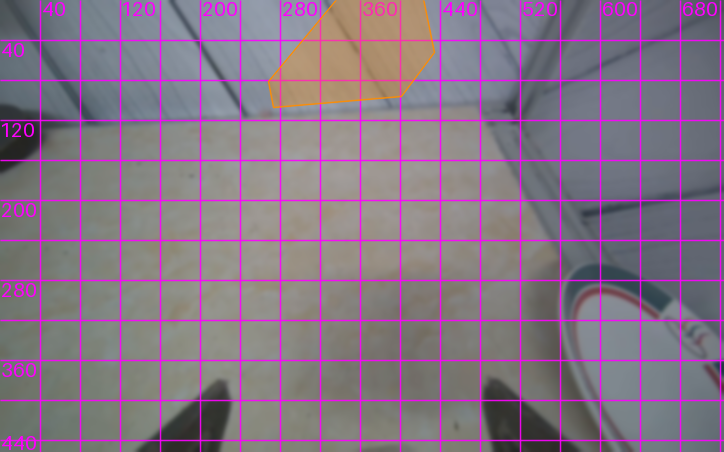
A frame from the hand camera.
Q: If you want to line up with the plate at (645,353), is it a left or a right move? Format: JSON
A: {"value": "right"}
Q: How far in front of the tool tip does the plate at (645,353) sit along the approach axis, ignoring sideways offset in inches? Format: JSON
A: {"value_in": 3.0}
